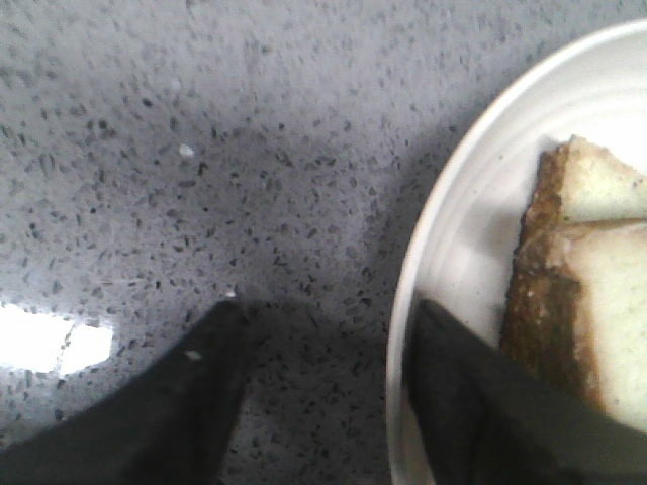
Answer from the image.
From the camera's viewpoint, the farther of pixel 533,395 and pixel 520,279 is pixel 520,279.
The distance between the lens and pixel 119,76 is 12 cm.
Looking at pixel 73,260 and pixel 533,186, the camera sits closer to pixel 73,260.
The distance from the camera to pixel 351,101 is 14 cm.
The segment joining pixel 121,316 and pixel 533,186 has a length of 12 cm.
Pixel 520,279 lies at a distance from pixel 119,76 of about 12 cm.
